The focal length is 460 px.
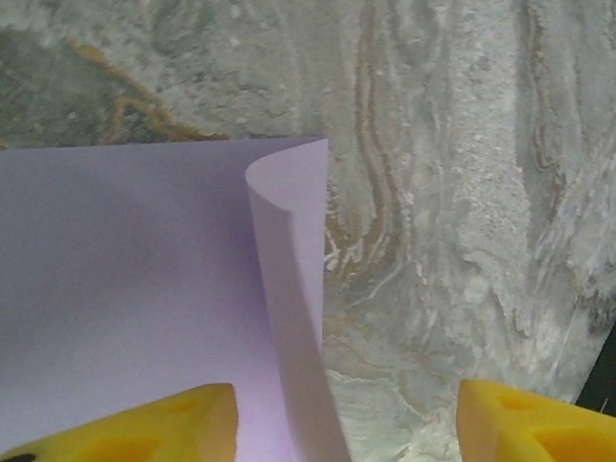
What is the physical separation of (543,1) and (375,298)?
15.6 cm

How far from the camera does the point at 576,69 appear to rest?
0.240 meters

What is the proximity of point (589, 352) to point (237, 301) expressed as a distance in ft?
1.299

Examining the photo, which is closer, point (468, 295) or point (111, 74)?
point (111, 74)

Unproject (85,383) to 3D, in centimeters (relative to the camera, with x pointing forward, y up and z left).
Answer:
(11.0, -3.6, 5.2)

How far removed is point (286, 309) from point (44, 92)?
87 millimetres

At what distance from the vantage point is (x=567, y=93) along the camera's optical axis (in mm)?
239

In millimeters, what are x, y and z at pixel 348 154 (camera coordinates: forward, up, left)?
(148, 25, -13)

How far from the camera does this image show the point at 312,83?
0.434ft

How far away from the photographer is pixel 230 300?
13.0 centimetres

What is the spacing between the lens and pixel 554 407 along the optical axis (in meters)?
0.072

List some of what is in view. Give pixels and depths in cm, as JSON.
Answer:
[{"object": "sheet", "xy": [99, 278], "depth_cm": 10.6}]

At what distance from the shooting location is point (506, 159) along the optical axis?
0.215 m

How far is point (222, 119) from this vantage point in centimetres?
11.8

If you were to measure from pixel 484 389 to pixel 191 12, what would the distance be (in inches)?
4.00

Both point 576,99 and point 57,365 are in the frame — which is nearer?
point 57,365

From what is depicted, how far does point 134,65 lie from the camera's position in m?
0.102

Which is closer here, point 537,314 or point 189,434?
point 189,434
